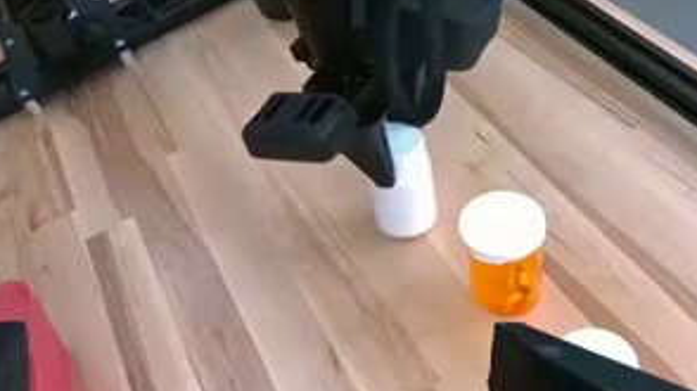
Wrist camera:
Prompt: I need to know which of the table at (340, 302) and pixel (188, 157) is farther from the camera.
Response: Pixel (188, 157).

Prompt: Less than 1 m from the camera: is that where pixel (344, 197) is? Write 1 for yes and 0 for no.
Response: 1

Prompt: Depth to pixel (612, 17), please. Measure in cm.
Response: 61.1 cm.

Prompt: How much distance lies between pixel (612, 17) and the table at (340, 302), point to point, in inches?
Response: 11.6 in.

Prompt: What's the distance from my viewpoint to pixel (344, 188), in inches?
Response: 22.7 in.

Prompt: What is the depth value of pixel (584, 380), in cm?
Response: 9.2 cm.

